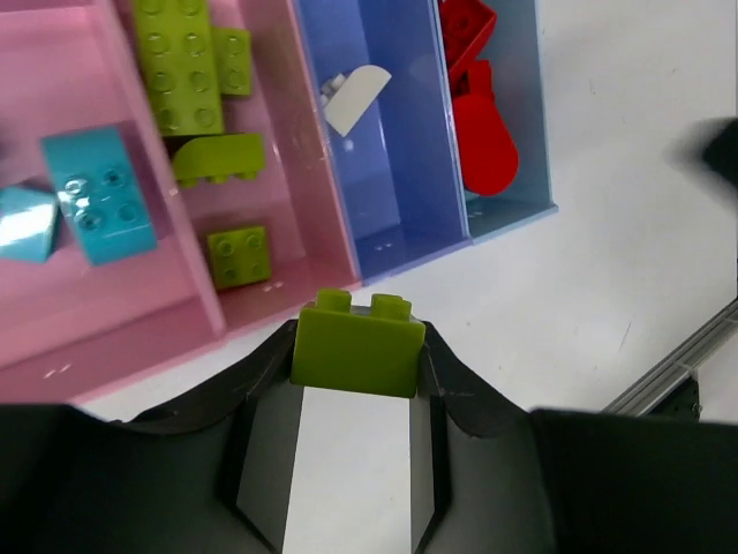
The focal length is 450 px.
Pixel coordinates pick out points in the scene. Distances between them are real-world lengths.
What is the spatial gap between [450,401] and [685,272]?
571mm

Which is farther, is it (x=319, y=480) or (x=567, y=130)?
(x=567, y=130)

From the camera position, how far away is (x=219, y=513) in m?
0.069

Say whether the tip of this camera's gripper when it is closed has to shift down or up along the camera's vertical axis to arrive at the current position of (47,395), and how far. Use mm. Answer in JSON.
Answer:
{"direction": "down", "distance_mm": 33}

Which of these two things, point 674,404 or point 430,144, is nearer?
point 430,144

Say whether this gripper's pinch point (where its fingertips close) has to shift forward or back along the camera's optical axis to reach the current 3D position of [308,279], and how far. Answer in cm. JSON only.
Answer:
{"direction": "forward", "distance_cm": 10.7}

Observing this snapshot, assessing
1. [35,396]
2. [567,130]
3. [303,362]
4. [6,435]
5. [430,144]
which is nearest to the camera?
[6,435]

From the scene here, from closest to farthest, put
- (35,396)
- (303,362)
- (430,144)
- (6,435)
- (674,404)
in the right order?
1. (6,435)
2. (303,362)
3. (35,396)
4. (430,144)
5. (674,404)

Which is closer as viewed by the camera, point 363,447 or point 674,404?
point 363,447

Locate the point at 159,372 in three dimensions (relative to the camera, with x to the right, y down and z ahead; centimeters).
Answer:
(-9.3, 4.0, 19.9)

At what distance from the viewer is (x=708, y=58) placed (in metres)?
0.461

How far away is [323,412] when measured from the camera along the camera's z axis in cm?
33.2

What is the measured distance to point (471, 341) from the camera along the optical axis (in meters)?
0.386

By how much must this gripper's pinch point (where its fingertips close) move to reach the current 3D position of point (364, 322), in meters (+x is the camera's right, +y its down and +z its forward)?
(0.005, -0.006, -0.034)

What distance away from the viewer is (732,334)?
0.601m

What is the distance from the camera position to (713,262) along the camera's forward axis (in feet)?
1.809

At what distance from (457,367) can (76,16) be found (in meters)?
0.244

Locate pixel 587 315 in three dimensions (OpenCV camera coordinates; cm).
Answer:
(22.1, 3.5, 45.5)

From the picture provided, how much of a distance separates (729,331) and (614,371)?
0.785 feet

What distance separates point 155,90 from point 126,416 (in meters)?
0.185

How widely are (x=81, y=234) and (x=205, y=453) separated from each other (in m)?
0.184

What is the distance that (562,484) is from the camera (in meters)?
0.032

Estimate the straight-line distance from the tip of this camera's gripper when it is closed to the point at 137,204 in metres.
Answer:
0.130

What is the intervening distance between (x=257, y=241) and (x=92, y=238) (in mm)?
84

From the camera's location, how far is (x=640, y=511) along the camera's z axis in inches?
1.17

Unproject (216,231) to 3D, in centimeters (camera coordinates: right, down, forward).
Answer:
(-9.0, -2.9, 26.7)

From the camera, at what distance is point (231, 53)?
0.754 feet
